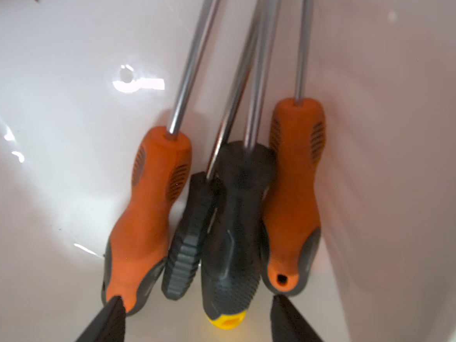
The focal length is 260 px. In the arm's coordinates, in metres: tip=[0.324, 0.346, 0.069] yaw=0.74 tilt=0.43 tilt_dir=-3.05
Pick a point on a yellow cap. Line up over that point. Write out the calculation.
Yellow cap: pixel (228, 321)
Spot straight below the gripper: (220, 279)
Error right in the picture: about 0.003 m
Error up in the picture: about -0.024 m
Picture right, in the arm's axes = (cos(yaw), sin(yaw)) = (cos(0.74), sin(0.74)) = (0.738, 0.674)
Picture up, in the arm's axes = (-sin(yaw), cos(yaw)) = (-0.674, 0.738)
Move = error right * picture right + error up * picture up = 0.003 * (0.738, 0.674) + (-0.024) * (-0.674, 0.738) = (0.018, -0.016) m
New position = tip + move = (0.324, 0.346) + (0.018, -0.016) = (0.342, 0.330) m
Distance to move = sqrt(0.018^2 + (-0.016)^2) = 0.024 m
Lined up before moving (within 0.02 m)? 0.024 >= 0.02, so no
